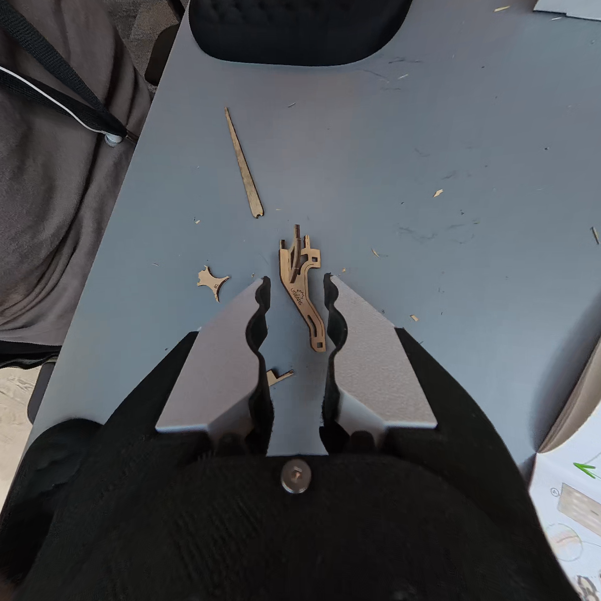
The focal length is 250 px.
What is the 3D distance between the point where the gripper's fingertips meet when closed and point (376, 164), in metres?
0.100

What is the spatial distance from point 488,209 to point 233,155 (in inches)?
7.35

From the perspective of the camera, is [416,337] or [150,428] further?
[416,337]

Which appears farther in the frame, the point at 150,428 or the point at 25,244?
the point at 25,244

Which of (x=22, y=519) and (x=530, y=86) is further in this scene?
(x=22, y=519)

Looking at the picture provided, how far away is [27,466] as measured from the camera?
185mm

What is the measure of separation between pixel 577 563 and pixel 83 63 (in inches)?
17.70

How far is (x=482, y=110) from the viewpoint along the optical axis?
0.163 meters

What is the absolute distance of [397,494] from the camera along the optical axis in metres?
0.047

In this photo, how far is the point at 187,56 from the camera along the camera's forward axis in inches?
9.05

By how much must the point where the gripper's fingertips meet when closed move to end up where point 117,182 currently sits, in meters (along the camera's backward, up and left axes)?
(-0.084, 0.098, 0.171)

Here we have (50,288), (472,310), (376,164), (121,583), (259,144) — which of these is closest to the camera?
(121,583)

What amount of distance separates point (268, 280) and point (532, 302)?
14.8 centimetres

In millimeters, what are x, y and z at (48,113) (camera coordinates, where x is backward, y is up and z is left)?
(-195, 145, 195)

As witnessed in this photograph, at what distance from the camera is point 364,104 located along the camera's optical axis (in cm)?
18.3

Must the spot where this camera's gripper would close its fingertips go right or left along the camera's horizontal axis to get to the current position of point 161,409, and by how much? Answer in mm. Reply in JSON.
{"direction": "left", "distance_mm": 35}

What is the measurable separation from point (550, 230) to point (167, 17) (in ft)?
6.419

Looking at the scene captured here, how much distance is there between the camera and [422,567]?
0.130 feet

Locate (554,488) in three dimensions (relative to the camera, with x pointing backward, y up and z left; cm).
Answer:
(-12.4, -9.3, -12.5)

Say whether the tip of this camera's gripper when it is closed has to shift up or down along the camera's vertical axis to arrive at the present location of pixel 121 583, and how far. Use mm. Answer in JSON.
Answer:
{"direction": "down", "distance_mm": 56}

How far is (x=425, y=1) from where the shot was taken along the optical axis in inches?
7.17

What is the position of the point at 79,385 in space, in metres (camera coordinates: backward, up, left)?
(-0.208, -0.070, 0.182)

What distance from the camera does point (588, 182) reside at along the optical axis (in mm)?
144

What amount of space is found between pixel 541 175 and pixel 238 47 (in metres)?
0.240

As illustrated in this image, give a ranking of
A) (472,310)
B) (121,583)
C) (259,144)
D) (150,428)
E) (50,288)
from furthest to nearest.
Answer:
(50,288)
(259,144)
(472,310)
(150,428)
(121,583)

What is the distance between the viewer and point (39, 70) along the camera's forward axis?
188mm

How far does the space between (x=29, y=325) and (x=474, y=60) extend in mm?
441
